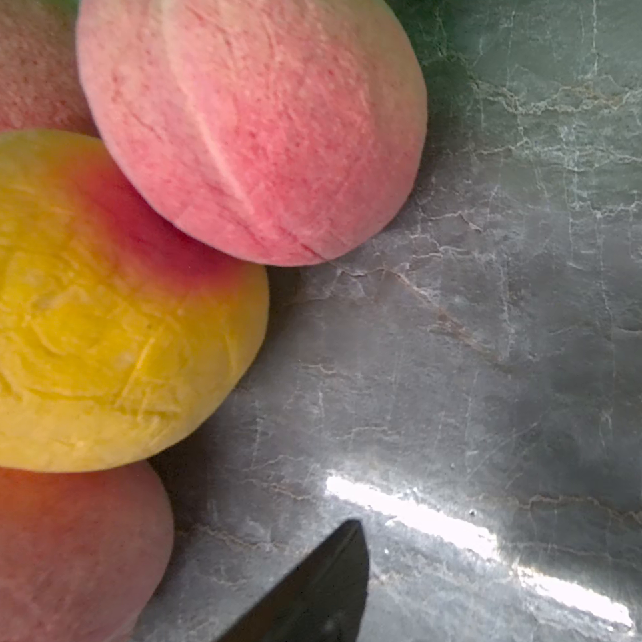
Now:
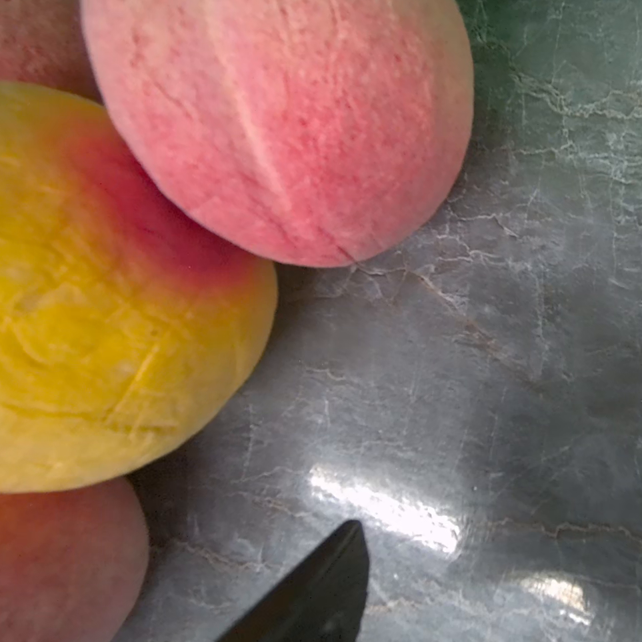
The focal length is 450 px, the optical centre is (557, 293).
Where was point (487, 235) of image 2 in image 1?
[454, 231]
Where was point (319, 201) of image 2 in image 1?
[276, 202]
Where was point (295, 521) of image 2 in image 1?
[297, 504]
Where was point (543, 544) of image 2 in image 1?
[517, 516]
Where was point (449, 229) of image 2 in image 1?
[420, 229]
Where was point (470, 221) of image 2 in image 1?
[438, 219]
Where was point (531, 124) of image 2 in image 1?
[489, 126]
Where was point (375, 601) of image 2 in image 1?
[368, 575]
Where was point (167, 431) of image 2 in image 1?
[171, 416]
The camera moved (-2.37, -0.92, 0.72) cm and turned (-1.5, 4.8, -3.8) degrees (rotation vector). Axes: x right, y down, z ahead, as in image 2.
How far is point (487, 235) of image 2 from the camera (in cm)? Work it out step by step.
Match in image 1: (454, 231)
Lens distortion: small
Corrected for the turn = (454, 231) rotated by (1.5, -4.8, 3.8) degrees = (418, 209)
Parallax in x = 418 − 487 = -69 px
Pixels from centre = 418 − 557 = -139 px
Depth = (focal length × move right − pixels from centre × move ahead) ÷ parallax = (450 × (-2.37) − (-139) × 0.72) ÷ (-69) = (-1066.5 − (-100.08)) ÷ (-69) = -966.42 ÷ (-69) = 14.0 cm
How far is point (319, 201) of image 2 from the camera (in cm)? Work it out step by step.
Match in image 1: (276, 202)
Lens distortion: small
Corrected for the turn = (276, 202) rotated by (1.5, -4.8, 3.8) degrees = (226, 163)
Parallax in x = 226 − 319 = -93 px
Pixels from centre = 226 − 557 = -331 px
Depth = (focal length × move right − pixels from centre × move ahead) ÷ parallax = (450 × (-2.37) − (-331) × 0.72) ÷ (-93) = (-1066.5 − (-238.32)) ÷ (-93) = -828.18 ÷ (-93) = 8.9 cm
